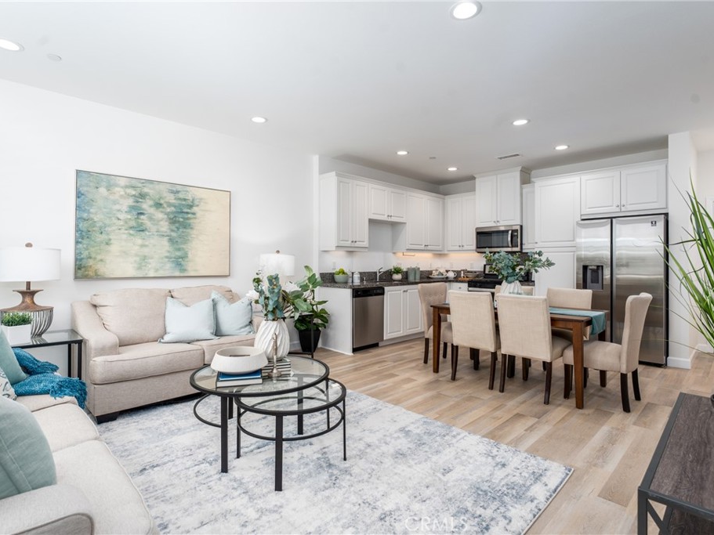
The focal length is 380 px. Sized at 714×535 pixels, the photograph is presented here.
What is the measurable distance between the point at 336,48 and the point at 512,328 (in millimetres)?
2648

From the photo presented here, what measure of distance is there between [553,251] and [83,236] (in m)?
5.75

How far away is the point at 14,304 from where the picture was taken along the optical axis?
10.5 feet

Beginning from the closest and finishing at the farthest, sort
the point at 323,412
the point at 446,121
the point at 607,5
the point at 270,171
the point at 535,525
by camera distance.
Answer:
the point at 535,525
the point at 607,5
the point at 323,412
the point at 446,121
the point at 270,171

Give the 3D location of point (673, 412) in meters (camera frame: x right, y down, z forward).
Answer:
(1.24, 0.57, 1.53)

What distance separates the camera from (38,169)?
3.29m

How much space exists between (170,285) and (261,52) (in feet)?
8.35

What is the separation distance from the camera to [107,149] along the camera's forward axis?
3658 mm

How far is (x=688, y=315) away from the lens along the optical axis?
15.3ft

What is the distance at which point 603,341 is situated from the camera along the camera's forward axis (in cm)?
352

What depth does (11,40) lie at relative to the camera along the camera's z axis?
256 cm

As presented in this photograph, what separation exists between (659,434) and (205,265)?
4.24 metres

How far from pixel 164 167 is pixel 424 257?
4.58 meters

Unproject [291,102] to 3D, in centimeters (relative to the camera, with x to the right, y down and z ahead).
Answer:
(-62, -154, 357)

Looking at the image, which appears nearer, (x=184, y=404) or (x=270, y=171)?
(x=184, y=404)

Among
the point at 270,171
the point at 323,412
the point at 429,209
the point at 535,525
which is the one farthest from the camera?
the point at 429,209

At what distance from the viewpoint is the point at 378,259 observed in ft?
20.9

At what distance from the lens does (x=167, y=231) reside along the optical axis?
4008mm

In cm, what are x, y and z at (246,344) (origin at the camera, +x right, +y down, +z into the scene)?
(-104, 72, 358)

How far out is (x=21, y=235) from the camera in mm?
3222

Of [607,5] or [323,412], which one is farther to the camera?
[323,412]

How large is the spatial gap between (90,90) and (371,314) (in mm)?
3845

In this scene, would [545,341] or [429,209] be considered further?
[429,209]
